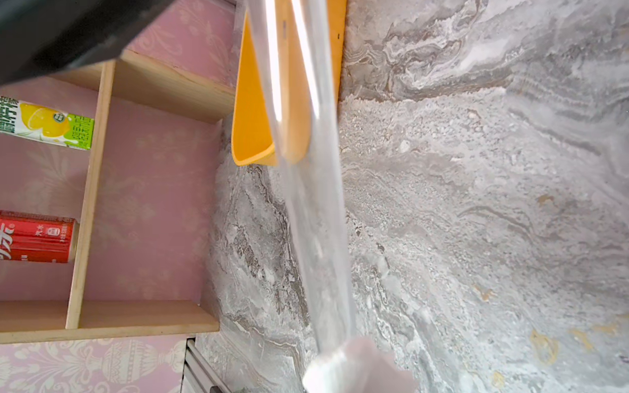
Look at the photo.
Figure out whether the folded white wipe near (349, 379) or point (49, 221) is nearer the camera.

the folded white wipe near (349, 379)

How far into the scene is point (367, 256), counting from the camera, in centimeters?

30.3cm

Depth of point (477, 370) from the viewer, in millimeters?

201mm

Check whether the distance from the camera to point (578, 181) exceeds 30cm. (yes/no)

no

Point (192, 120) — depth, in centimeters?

77.7cm

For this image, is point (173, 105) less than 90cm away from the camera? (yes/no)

yes

